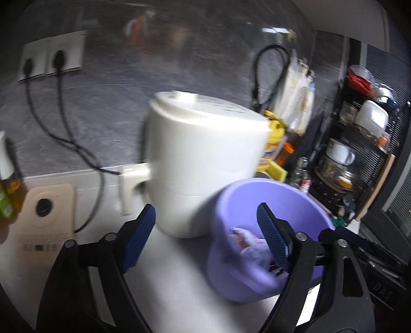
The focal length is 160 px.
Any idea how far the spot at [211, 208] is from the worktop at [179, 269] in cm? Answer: ~13.6 centimetres.
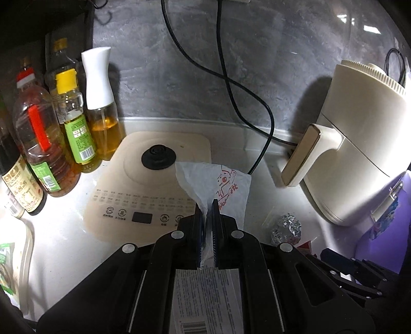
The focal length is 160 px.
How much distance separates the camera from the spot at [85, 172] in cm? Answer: ~23.6 centimetres.
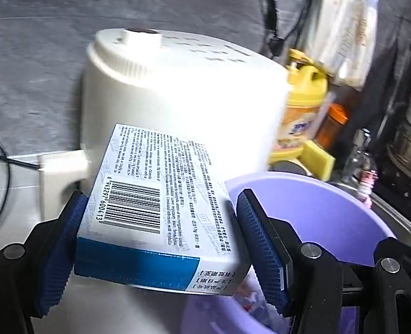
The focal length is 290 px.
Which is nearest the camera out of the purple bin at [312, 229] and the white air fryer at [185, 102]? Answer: The white air fryer.
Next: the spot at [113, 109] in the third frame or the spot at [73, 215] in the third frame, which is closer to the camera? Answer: The spot at [73, 215] in the third frame.
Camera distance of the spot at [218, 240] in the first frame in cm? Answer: ~15.4 centimetres.
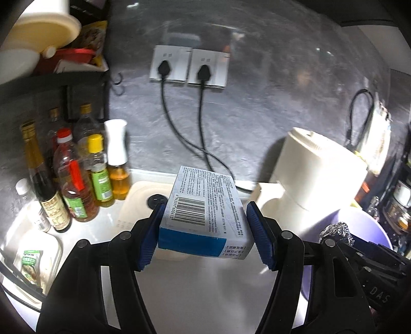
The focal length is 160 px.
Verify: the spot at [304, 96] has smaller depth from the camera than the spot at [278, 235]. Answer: No.
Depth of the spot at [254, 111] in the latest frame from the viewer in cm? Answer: ~37.5 centimetres.
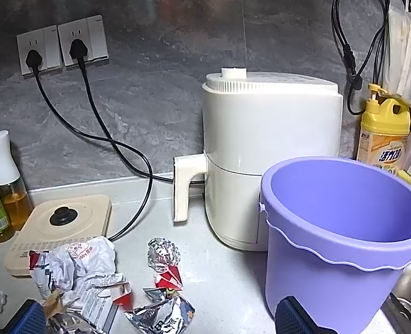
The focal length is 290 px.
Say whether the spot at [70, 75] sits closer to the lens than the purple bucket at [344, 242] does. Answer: No.
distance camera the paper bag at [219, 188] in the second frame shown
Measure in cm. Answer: ~12.3 centimetres.
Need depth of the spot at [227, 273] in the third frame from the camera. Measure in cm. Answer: ~10.2 centimetres.
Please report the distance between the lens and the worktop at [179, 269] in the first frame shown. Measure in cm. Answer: ~24.5 centimetres.
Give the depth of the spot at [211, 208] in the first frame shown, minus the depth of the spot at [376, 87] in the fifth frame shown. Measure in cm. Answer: -29.2 centimetres.
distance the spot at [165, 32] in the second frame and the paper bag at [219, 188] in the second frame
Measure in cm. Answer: ~26.5 centimetres.
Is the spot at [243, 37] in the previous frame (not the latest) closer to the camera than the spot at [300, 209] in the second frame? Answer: No.
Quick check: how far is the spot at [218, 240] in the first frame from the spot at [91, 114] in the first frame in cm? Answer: ~35.3 centimetres.
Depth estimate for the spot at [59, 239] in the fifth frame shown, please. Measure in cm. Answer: ~43.8 centimetres.
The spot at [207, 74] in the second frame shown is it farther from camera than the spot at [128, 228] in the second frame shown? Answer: Yes.
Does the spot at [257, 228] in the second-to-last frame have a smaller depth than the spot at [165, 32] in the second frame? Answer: Yes.
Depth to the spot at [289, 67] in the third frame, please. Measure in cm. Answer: ~52.2 centimetres.
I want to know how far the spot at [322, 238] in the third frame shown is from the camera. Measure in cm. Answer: ~29.8 centimetres.
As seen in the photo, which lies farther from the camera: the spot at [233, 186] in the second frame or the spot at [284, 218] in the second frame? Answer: The spot at [284, 218] in the second frame.
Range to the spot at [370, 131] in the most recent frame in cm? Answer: ~57.9 centimetres.
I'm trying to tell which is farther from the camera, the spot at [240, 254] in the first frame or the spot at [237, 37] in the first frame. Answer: The spot at [237, 37] in the first frame.
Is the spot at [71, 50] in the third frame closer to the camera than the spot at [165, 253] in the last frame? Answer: Yes.
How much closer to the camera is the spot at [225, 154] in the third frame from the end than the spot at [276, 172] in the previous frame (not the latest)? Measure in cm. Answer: 10.5 centimetres.
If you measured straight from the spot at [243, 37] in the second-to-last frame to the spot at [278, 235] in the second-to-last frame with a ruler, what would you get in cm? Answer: ~40.5 centimetres.
